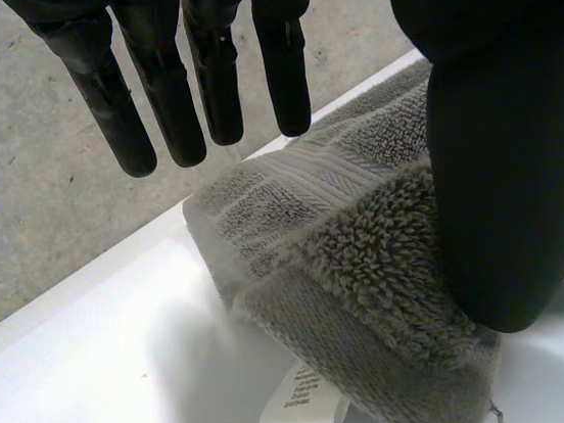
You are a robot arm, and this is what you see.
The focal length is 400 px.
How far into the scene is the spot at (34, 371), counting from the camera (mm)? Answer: approximately 338 millimeters
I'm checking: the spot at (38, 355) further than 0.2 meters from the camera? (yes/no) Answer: yes
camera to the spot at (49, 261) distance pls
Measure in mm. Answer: approximately 495 millimeters
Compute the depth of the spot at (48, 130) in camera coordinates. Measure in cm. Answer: approximately 48.7 centimeters
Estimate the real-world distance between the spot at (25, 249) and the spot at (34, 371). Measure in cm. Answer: approximately 19.7 centimeters
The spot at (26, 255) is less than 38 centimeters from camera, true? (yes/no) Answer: no
